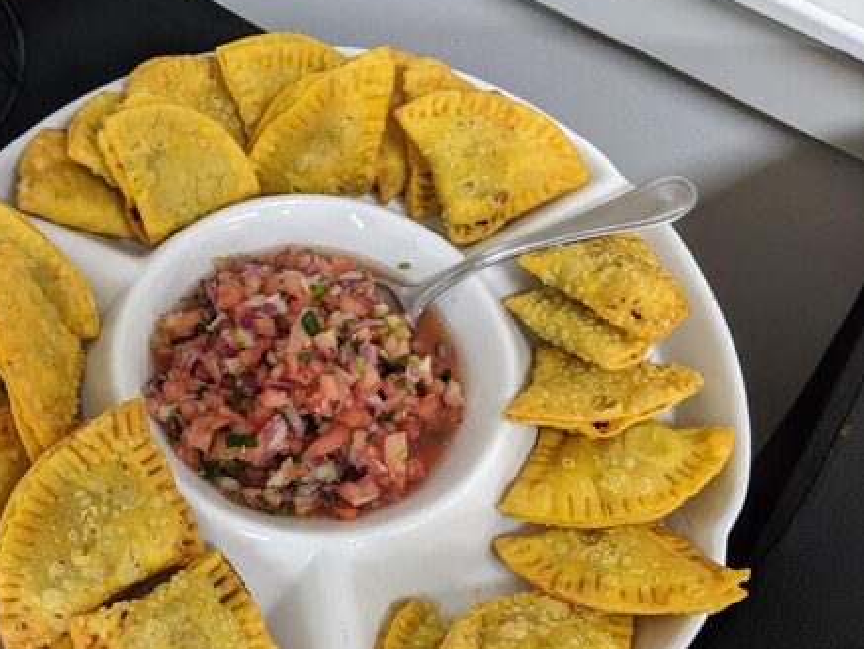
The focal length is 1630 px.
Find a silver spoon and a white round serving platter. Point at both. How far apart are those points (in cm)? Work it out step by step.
Silver spoon: pixel (556, 234), depth ≈ 63.7 cm
White round serving platter: pixel (343, 560), depth ≈ 59.5 cm
Offset in the image plane ≈ 15.1 cm
Depth offset = 63.7 − 59.5 = 4.2 cm
Total distance = √(offset in the image plane² + depth offset²) = √(15.1² + 4.2²) = 15.7 cm
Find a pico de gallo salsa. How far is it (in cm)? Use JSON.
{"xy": [303, 384], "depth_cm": 63.4}
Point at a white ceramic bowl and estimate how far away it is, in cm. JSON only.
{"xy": [337, 238], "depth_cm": 67.1}
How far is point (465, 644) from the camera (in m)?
0.56
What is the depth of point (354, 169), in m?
0.67
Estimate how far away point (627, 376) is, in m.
0.61
